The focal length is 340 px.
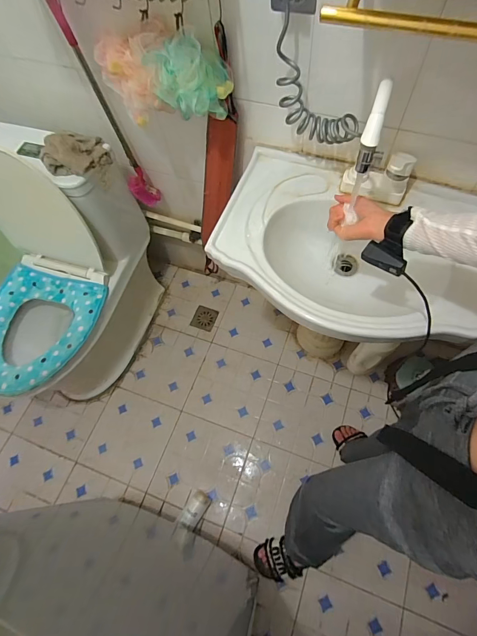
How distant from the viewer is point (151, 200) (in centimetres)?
114.3

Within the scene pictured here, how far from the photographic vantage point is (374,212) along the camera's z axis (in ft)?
1.87

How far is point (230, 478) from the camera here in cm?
126.6

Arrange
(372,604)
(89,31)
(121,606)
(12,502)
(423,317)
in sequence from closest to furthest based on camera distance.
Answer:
(423,317), (89,31), (121,606), (372,604), (12,502)

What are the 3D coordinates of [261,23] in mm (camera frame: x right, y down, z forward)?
(45, -552, 604)

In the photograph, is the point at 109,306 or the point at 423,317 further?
the point at 109,306

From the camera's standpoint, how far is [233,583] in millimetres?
1075

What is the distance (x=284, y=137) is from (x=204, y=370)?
3.095ft

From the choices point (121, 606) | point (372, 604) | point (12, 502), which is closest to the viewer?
point (121, 606)

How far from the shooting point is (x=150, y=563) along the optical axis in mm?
1089

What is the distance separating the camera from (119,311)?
5.074ft

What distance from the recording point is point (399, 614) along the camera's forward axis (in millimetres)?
1062

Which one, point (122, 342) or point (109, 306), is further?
point (122, 342)

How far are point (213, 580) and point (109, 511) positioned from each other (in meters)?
0.40

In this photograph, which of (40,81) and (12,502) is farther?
(12,502)

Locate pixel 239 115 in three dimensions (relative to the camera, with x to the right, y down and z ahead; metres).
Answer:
(0.005, -0.488, 0.790)

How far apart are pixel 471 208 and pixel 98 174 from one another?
0.95 metres

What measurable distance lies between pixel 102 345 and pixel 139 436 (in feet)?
1.39

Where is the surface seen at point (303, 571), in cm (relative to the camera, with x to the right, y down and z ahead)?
(21.1, 80.7, 111.1)

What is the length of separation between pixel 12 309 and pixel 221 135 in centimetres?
90.2

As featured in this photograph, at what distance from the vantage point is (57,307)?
130.6 centimetres

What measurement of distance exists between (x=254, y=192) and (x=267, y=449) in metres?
0.94

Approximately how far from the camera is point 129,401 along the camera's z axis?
143.6 cm
